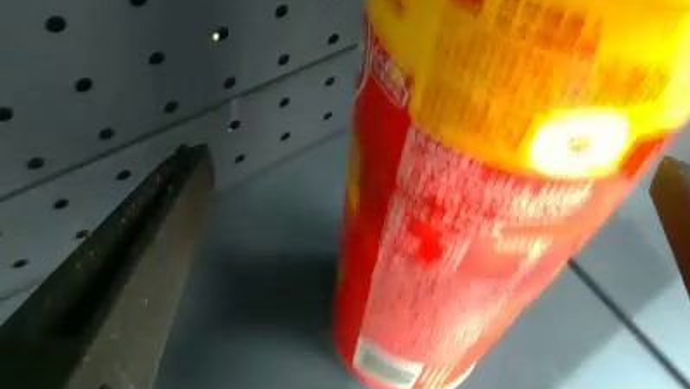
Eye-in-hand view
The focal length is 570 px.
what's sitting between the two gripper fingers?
A red and yellow cylindrical container is between them.
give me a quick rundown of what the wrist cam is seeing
A red and yellow printed cylindrical container fills much of the right side, a bit blurry and with a bright glare spot on it. It's over a grey shelf-like surface with a perforated panel to the left. Dark gripper fingers show at both sides of the frame.
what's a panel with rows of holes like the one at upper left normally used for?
Hanging hooks or shelf fittings
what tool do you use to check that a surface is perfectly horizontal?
A spirit level
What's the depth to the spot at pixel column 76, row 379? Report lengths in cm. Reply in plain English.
Close to 7 centimeters.
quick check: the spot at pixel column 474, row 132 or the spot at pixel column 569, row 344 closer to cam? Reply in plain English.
The spot at pixel column 474, row 132 is the nearer one.
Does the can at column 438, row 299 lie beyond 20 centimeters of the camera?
Nope
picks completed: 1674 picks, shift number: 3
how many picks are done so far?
1674 picks
